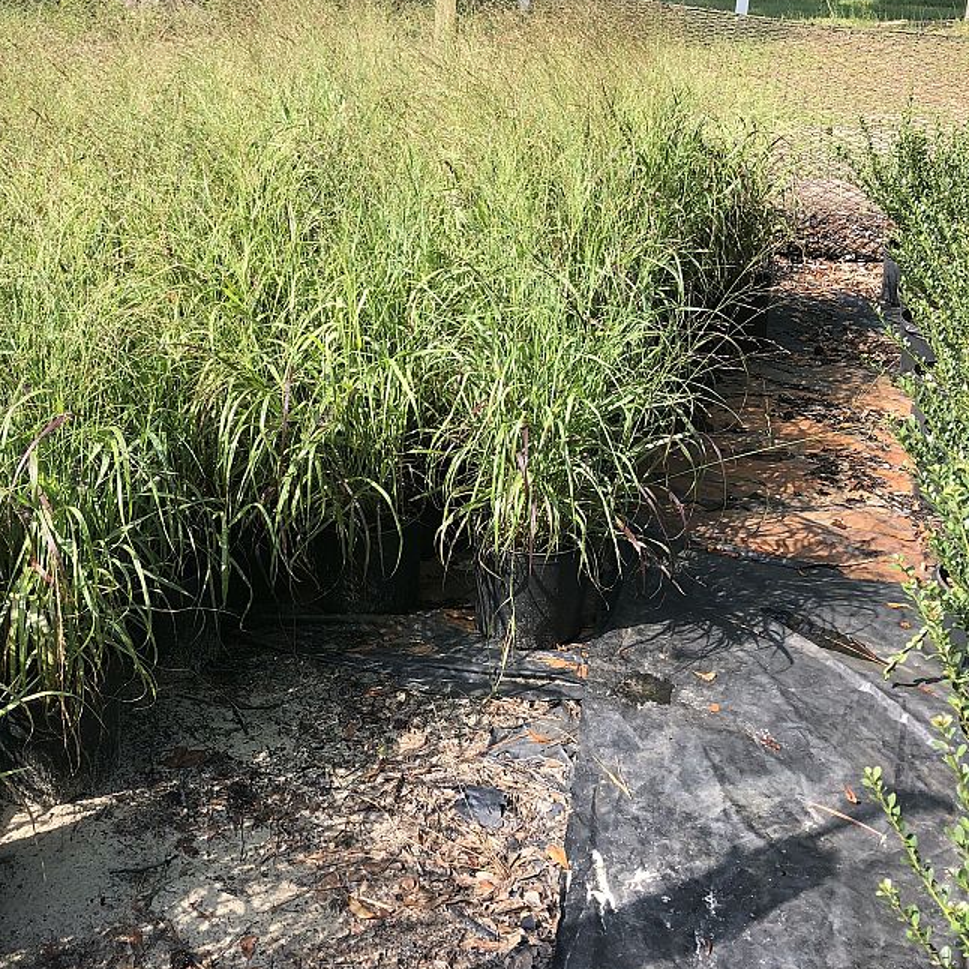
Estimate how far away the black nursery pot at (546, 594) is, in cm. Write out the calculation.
Edge pixels: (475, 597), (612, 597)
Physical size ~ 32.9 cm
Size in pixels = 612 - 475 = 137 px
Focal length ~ 1210 px
Depth = focal length * physical size / size in pixels = 1210 * 32.9 / 137 = 290.6 cm
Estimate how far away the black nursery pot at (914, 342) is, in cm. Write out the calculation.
Edge pixels: (905, 310), (906, 373)
Physical size ~ 24.4 cm
Size in pixels = sqrt((906 - 905)**2 + (373 - 310)**2) = 63 px
Depth = focal length * physical size / size in pixels = 1210 * 24.4 / 63 = 468.6 cm
